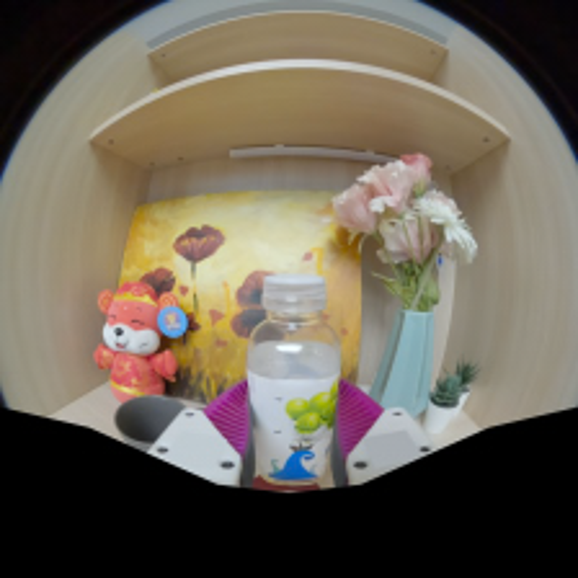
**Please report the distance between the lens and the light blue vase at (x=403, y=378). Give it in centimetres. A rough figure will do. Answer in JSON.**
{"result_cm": 28}

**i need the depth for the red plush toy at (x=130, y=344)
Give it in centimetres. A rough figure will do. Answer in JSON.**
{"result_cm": 27}

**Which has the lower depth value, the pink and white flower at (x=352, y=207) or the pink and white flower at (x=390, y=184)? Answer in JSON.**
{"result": "pink and white flower at (x=390, y=184)"}

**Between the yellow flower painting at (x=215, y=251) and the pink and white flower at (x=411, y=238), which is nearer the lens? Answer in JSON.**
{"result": "pink and white flower"}

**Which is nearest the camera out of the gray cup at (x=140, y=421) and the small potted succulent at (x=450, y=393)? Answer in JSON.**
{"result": "gray cup"}

